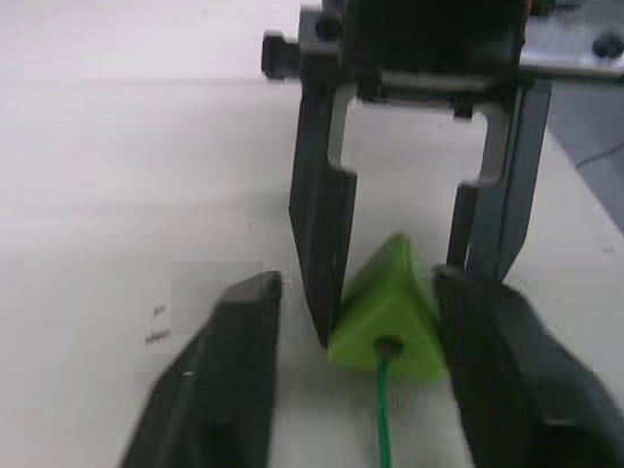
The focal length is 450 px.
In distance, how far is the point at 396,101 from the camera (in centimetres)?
13.0

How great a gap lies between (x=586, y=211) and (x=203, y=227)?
0.151 metres

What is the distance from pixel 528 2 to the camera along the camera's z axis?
0.092 meters

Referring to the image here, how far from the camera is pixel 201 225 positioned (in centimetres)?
17.1

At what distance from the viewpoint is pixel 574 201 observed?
0.599 ft

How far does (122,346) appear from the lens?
133 mm

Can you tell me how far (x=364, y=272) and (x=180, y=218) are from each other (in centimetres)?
8.0

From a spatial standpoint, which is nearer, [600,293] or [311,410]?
[311,410]

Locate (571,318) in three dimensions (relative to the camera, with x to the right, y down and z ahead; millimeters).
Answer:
(82, 27, 141)

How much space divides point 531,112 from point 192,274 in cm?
11.2

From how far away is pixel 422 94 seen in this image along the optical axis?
122 mm

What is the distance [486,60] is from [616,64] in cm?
3.0

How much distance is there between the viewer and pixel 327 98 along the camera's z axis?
115mm

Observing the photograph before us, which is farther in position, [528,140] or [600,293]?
[600,293]

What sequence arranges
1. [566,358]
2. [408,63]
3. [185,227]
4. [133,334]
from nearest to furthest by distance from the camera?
[566,358] < [408,63] < [133,334] < [185,227]

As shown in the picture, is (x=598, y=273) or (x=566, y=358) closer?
(x=566, y=358)

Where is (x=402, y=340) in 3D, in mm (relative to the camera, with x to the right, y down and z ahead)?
(22, 26, 112)

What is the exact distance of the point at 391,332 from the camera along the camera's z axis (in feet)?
0.365

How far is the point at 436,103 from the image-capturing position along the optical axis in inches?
4.92

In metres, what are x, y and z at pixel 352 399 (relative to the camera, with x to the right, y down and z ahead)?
(0.011, 0.044, 0.118)

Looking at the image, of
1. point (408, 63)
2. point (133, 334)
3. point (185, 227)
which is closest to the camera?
point (408, 63)

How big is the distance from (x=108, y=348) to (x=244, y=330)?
0.079 meters
